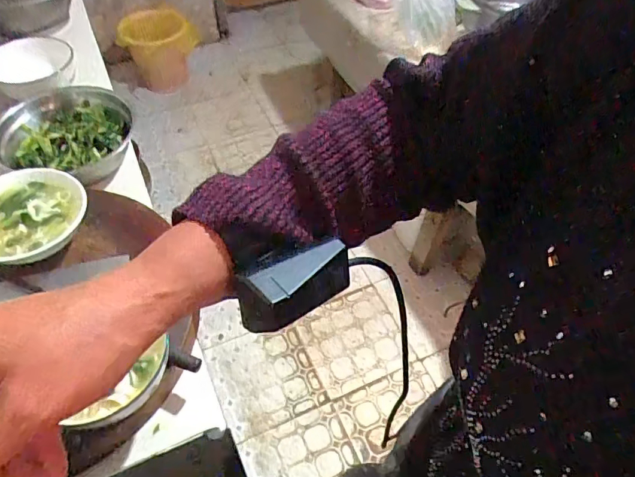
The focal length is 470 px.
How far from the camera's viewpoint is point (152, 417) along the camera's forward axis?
20.35 inches

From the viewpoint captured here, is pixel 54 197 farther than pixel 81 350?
Yes

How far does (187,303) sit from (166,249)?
0.101ft

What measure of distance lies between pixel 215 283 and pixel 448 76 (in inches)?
7.22

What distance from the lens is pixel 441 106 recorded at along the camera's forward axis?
0.947ft

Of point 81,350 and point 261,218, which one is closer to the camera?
point 81,350

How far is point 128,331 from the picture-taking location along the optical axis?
0.224m

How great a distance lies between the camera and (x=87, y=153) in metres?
0.741

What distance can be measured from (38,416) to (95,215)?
1.542ft

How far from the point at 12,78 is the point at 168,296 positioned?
2.699 feet

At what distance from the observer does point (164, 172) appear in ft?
5.831

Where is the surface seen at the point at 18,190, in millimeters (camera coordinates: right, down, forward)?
(-383, -61, 605)

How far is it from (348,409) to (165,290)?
1160 millimetres

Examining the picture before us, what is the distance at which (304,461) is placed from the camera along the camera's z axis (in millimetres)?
1216

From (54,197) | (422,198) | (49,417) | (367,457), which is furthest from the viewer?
(367,457)

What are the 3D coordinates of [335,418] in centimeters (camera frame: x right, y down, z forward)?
(5.0, 49.6, 128.3)

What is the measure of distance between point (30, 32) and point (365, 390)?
1.172m

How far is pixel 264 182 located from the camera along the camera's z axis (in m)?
0.280

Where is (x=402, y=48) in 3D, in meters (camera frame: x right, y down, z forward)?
(0.236, -0.527, 1.309)

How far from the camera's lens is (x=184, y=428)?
52.1 centimetres

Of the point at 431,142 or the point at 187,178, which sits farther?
the point at 187,178

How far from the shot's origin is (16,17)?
93.2 cm

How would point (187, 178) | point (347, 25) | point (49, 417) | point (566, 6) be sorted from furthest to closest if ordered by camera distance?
point (187, 178) → point (347, 25) → point (566, 6) → point (49, 417)
